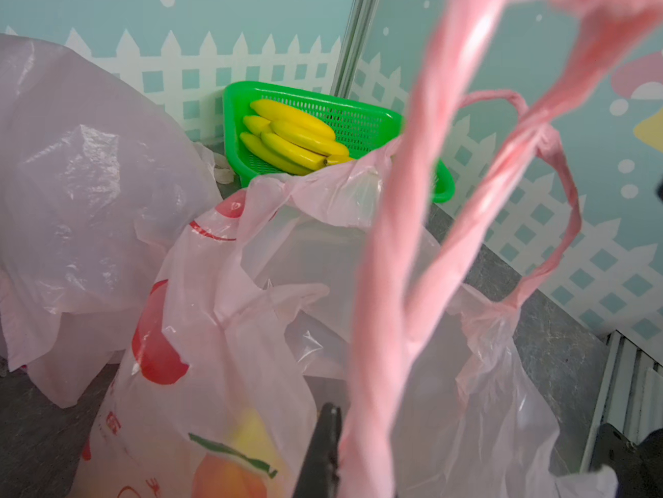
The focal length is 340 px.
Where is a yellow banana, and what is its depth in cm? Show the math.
Pixel: (269, 108)
Edge pixels: (251, 103), (333, 130)
Size in the image = √((333 − 251)² + (130 − 103)²) = 86 px
True size ≈ 14.7 cm
Depth = focal length × true size ÷ size in the image = 340 × 14.7 ÷ 86 = 58.1 cm
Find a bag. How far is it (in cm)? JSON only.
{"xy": [89, 174], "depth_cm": 24.0}
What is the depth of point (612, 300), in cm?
60.3
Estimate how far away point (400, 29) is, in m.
0.701
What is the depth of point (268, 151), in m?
0.583
